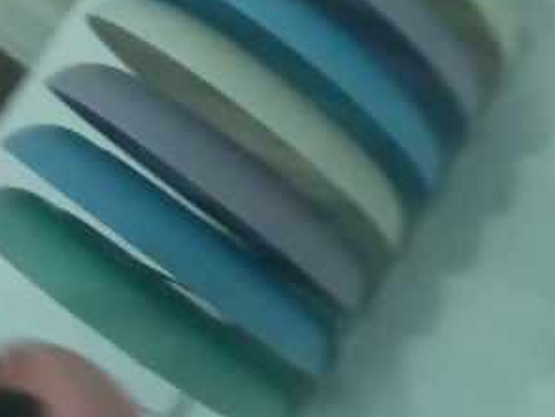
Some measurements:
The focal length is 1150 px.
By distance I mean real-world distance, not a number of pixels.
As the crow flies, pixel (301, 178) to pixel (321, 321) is 9 cm.
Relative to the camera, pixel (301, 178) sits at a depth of 51 cm.
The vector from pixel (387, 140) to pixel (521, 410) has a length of 15 cm.
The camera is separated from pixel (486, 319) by 58 cm.
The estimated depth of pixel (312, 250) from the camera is 52 cm.
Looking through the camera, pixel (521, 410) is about 54 cm away.
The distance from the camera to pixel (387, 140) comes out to 53 cm.
